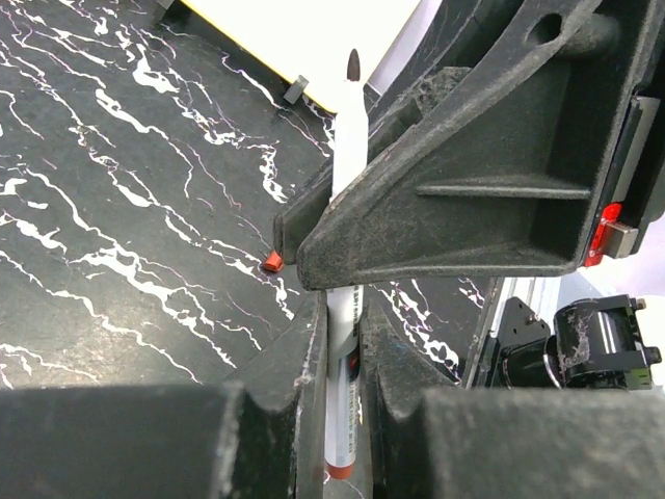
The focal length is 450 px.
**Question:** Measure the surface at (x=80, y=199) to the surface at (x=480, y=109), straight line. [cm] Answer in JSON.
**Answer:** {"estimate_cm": 32.0}

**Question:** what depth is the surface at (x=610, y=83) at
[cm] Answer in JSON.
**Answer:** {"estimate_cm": 10.8}

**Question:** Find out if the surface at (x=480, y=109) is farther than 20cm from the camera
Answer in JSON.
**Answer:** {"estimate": false}

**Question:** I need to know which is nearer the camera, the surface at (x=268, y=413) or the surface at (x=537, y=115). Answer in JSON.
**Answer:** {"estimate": "surface at (x=268, y=413)"}

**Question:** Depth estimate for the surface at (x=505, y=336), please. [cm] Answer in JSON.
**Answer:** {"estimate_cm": 49.9}

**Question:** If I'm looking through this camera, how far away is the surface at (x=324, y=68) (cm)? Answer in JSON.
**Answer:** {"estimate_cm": 48.0}

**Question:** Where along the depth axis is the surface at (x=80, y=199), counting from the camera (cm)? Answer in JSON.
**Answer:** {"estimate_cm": 33.7}

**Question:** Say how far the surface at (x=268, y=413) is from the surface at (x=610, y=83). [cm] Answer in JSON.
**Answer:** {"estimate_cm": 11.4}

